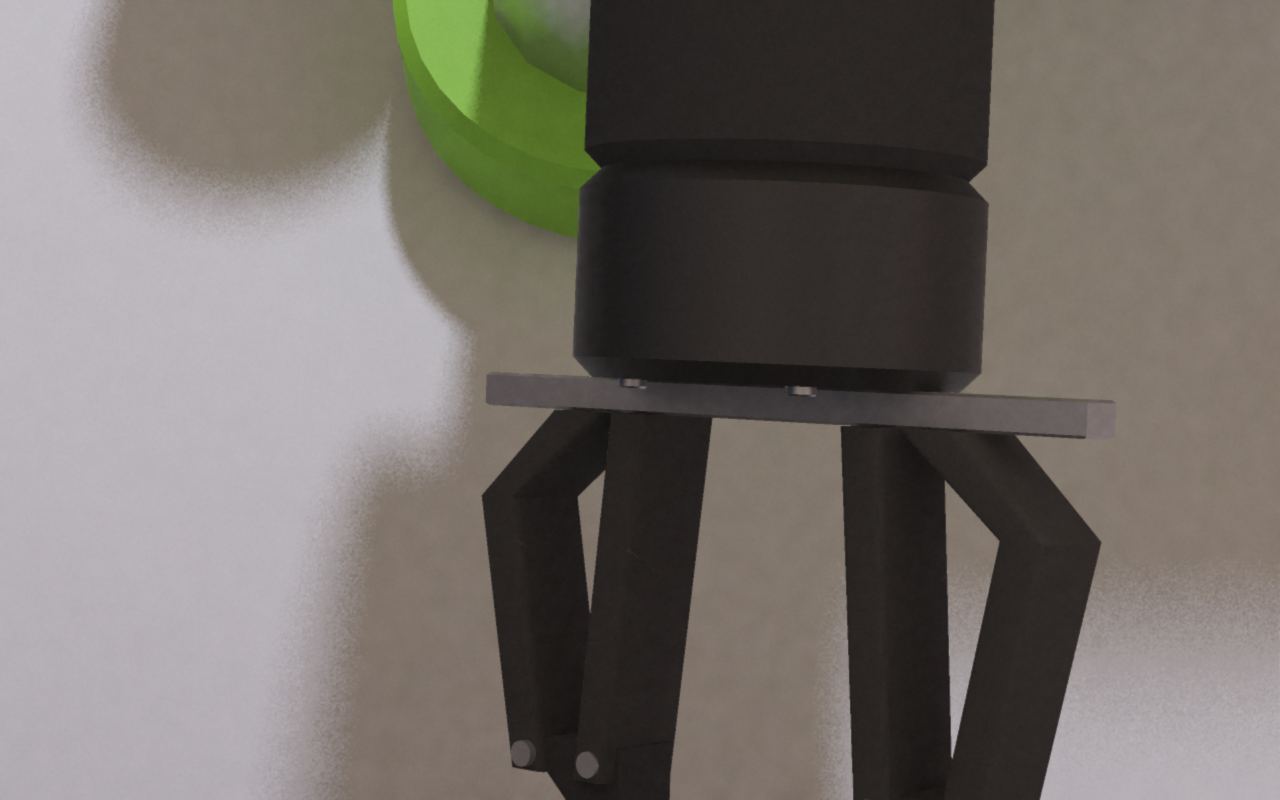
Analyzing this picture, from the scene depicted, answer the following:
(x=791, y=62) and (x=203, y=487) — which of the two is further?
(x=203, y=487)

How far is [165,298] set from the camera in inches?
26.79

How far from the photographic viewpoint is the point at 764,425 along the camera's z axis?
66.0 cm

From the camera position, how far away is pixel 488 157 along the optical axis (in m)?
0.663

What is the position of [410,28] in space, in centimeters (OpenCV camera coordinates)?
(-6.4, -10.3, 67.7)

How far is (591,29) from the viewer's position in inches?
15.80

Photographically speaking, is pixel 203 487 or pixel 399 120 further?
pixel 399 120

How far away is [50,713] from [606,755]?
258mm

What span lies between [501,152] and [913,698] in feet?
1.009

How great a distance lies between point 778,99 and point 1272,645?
31.3 cm

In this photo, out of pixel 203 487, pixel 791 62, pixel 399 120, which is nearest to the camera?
pixel 791 62

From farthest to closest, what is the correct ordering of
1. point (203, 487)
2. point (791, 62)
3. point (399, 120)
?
point (399, 120) > point (203, 487) > point (791, 62)

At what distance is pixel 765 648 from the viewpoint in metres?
0.632

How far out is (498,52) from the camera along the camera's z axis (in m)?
0.672

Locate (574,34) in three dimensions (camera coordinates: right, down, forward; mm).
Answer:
(-17, -96, 642)

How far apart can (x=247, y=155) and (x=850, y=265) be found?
361mm

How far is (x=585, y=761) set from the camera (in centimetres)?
41.8

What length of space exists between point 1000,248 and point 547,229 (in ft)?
0.416

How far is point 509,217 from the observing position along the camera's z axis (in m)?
0.690

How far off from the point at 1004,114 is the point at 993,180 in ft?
0.074

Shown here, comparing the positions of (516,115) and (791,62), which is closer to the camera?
(791,62)

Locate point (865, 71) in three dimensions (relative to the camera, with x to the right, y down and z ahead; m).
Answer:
(0.035, -0.050, 0.375)

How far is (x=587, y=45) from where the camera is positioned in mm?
646
